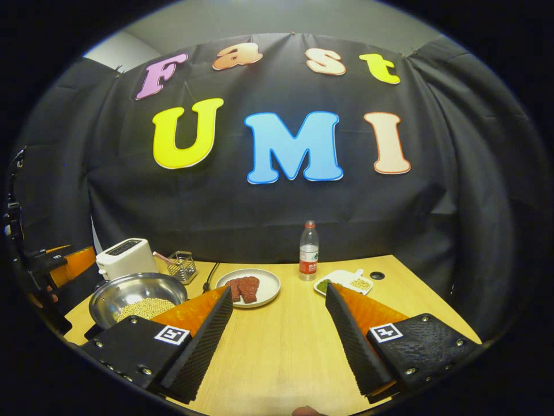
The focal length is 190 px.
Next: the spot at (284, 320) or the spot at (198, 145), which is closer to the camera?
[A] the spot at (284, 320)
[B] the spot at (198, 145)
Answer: [A] the spot at (284, 320)
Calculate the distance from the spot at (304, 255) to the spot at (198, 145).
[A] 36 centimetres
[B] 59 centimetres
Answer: [B] 59 centimetres
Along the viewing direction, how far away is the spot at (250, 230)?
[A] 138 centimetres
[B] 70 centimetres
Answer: [B] 70 centimetres
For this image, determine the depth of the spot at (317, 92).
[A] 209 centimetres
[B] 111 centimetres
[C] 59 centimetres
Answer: [C] 59 centimetres
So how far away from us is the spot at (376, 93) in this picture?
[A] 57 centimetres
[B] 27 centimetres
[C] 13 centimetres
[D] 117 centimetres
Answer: [A] 57 centimetres
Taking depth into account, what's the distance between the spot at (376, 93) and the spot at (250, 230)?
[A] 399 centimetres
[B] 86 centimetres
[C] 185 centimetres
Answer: [B] 86 centimetres
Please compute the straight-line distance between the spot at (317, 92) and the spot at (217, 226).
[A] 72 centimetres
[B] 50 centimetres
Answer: [A] 72 centimetres
